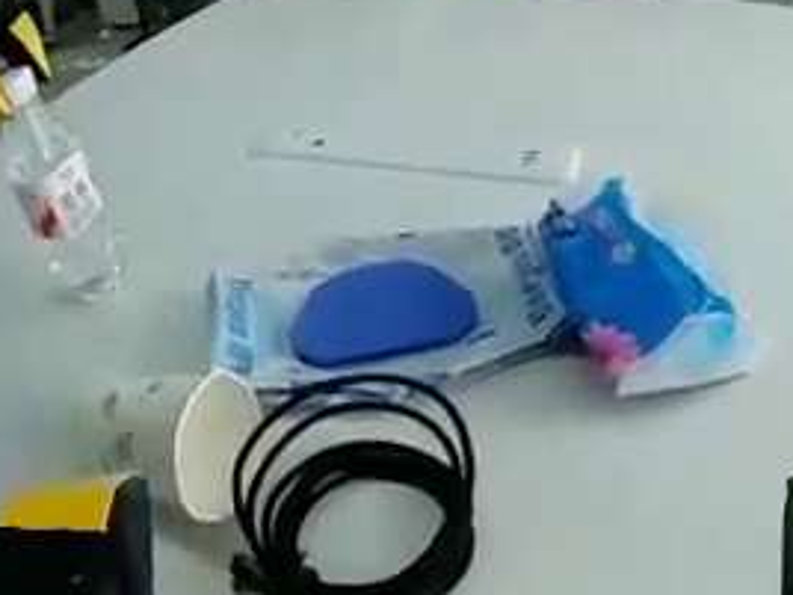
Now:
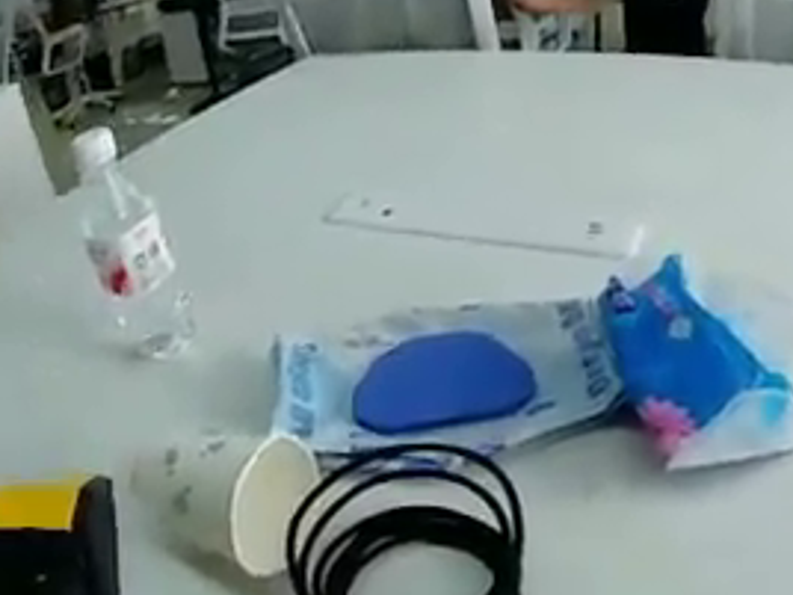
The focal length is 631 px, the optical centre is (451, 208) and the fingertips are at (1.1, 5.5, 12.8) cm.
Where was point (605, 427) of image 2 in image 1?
[550, 354]
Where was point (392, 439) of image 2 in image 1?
[333, 372]
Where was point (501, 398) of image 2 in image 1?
[443, 326]
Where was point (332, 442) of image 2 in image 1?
[273, 378]
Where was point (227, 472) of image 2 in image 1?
[167, 414]
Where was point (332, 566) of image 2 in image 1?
[281, 508]
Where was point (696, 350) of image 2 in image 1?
[640, 275]
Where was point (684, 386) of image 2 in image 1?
[629, 311]
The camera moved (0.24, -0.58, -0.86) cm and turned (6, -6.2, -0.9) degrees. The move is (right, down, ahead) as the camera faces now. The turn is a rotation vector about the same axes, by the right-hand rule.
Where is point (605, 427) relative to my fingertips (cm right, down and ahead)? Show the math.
Match in image 1: (550, 354)
Lens distortion: too large to triangulate
Estimated depth ≈ 35.4 cm
Right of the camera ≈ 9.2 cm
Down from the camera ≈ 13.1 cm
Offset = (right, down, depth) - fingertips = (9.2, 13.1, 35.4) - (1.1, 5.5, 12.8) = (8.1, 7.6, 22.6) cm
Between the fingers? no
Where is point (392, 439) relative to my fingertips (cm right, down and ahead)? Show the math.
Match in image 1: (333, 372)
Lens distortion: small
With the camera's turn undone = (333, 372) rotated by (-6, 6.2, 0.9) degrees = (397, 440)
Parallax in x = 397 - 392 = 5 px, too small to triangulate
Estimated depth ≈ 35.7 cm
Right of the camera ≈ -3.5 cm
Down from the camera ≈ 13.8 cm
Offset = (right, down, depth) - fingertips = (-3.5, 13.8, 35.7) - (1.1, 5.5, 12.8) = (-4.6, 8.3, 22.9) cm
Between the fingers? no
